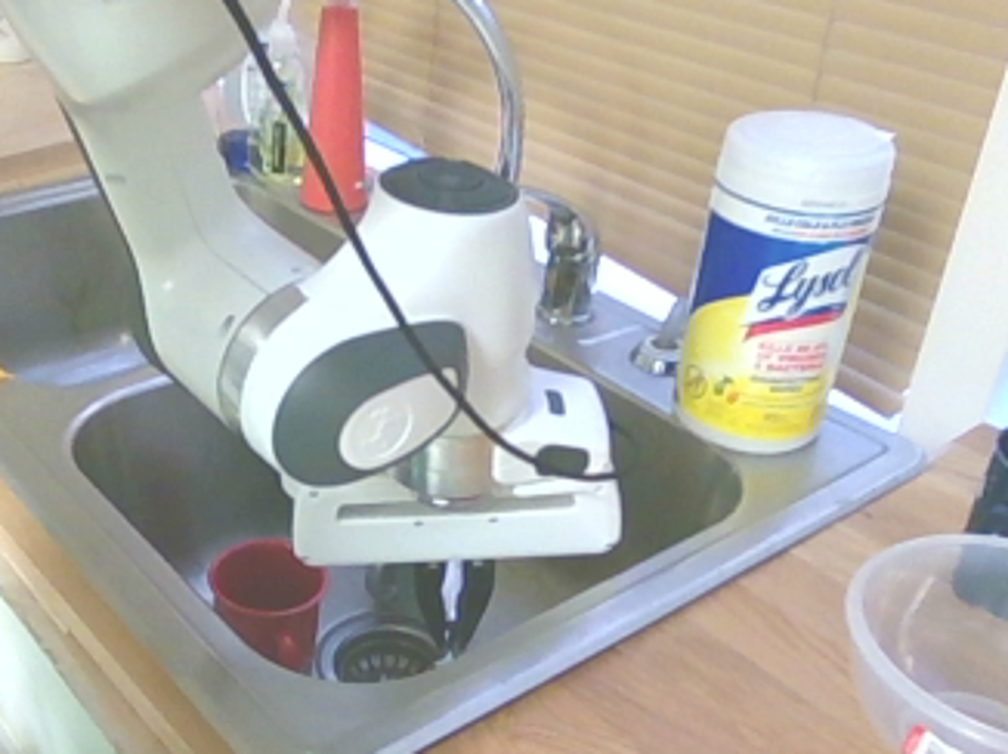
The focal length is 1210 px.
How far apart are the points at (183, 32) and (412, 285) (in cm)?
19.1
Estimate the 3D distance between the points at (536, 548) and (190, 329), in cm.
26.2
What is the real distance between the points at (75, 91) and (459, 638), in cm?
47.1
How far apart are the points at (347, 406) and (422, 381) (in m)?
0.040
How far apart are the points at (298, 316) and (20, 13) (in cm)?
19.3
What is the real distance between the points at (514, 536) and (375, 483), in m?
0.094
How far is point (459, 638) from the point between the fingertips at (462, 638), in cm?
1.6
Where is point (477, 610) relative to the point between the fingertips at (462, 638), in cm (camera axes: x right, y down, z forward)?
0.6, -2.2, -3.6
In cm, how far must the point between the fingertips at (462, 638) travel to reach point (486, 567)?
8.2
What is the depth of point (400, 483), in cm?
70.3
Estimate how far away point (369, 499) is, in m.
0.716
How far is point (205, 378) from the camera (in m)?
0.602
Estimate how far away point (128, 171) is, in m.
0.555
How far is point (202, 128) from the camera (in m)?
0.569
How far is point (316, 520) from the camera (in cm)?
72.6
